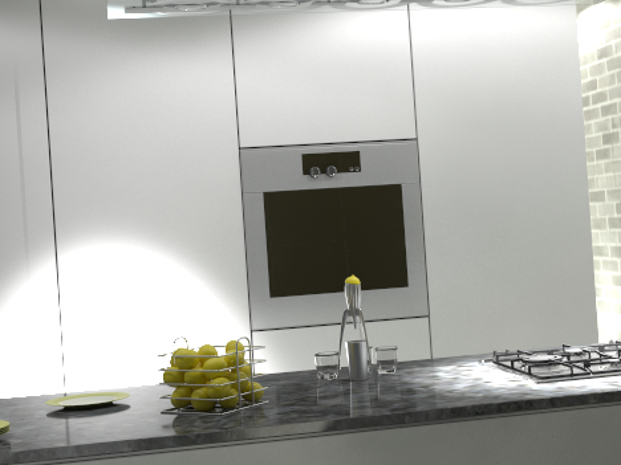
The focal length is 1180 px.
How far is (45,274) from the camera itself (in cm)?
439

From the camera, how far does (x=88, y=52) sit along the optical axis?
4408 millimetres

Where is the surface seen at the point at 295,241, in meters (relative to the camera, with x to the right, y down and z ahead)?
(-0.06, 0.04, 4.52)

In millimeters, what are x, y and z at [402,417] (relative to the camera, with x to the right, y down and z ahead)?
(208, 417, 2647)

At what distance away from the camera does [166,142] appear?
4454 mm

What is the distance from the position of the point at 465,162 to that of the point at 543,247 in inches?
18.4

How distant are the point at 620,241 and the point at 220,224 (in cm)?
342

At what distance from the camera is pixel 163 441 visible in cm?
256

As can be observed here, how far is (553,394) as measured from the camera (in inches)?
108

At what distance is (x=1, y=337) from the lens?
4362 millimetres

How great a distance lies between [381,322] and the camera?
15.0 ft

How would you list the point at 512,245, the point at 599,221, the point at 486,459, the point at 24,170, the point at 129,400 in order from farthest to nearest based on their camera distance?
the point at 599,221, the point at 512,245, the point at 24,170, the point at 129,400, the point at 486,459

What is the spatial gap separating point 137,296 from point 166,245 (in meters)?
0.22

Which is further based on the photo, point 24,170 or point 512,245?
point 512,245

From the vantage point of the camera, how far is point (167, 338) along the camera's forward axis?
445 centimetres

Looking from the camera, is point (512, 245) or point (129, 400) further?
point (512, 245)

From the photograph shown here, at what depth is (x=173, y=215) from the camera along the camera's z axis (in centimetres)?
446

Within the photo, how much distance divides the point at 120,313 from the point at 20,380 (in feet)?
1.41

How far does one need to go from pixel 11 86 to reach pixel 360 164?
1.33 meters

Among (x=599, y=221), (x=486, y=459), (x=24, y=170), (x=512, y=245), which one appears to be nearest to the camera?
(x=486, y=459)

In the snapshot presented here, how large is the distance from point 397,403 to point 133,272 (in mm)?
1888

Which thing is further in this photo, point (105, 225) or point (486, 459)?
point (105, 225)

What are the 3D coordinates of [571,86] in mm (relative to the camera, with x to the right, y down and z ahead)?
(1055, -591, 4706)
